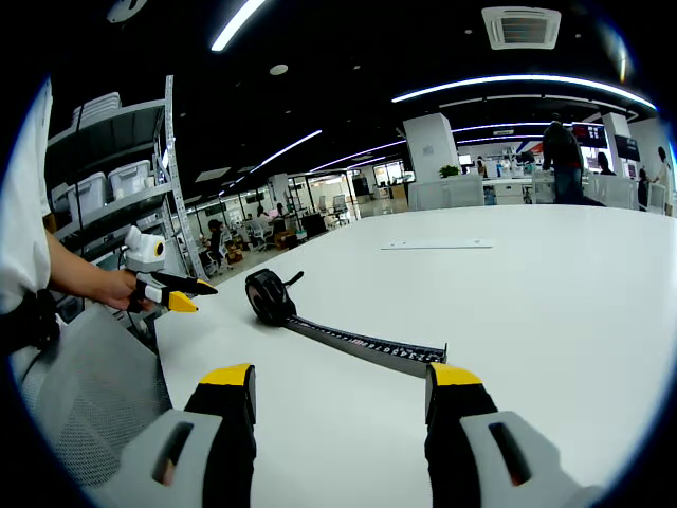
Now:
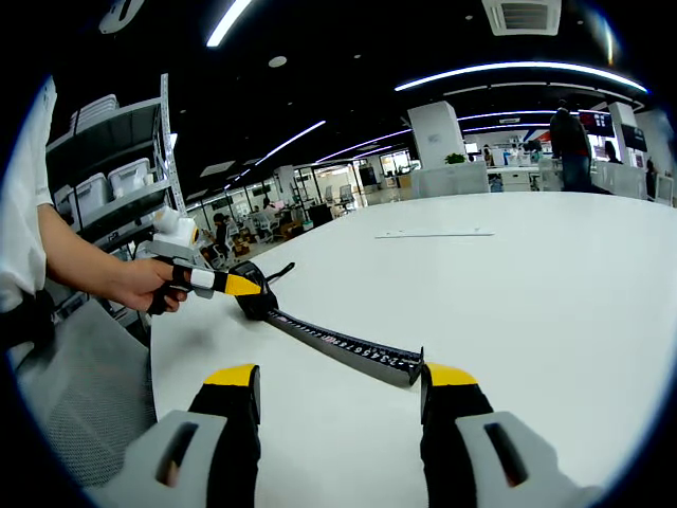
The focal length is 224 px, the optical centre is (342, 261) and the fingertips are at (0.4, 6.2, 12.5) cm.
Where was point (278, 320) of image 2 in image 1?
[300, 325]
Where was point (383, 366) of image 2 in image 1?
[412, 362]
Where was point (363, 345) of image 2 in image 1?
[390, 345]
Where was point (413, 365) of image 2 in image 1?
[438, 359]
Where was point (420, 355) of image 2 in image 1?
[444, 350]
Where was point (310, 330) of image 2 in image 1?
[335, 335]
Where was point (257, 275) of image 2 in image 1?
[278, 283]
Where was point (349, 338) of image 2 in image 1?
[376, 340]
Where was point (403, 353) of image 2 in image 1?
[428, 350]
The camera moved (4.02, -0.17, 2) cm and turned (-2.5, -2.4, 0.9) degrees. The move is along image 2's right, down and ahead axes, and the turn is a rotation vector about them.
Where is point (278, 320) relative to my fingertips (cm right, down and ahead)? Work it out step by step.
In image 1: (300, 325)
Lens distortion: small
With the camera's turn undone = (300, 325) rotated by (2.5, 2.4, -0.9) degrees = (311, 315)
Shift in x = 311 − 278 = 33 px
Pixels from centre = 311 − 342 = -31 px
Depth = (focal length × move right − pixels from centre × move ahead) / shift = (224 × 4.02 − (-31) × 2) / 33 = (900.48 − (-62)) / 33 = 962.48 / 33 = 29.2 cm
Right of the camera ≈ -8.7 cm
Down from the camera ≈ 8.1 cm
From the fingertips = (right, down, depth) − fingertips = (-8.7, 8.1, 29.2) − (0.4, 6.2, 12.5) = (-9.1, 1.9, 16.7) cm
Between the fingers? no
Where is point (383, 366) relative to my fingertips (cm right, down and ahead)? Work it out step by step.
In image 1: (412, 362)
Lens distortion: too large to triangulate
Depth by eye ≈ 16.7 cm
Right of the camera ≈ 3.4 cm
Down from the camera ≈ 8.6 cm
From the fingertips = (right, down, depth) − fingertips = (3.4, 8.6, 16.7) − (0.4, 6.2, 12.5) = (3.0, 2.4, 4.2) cm
Between the fingers? no
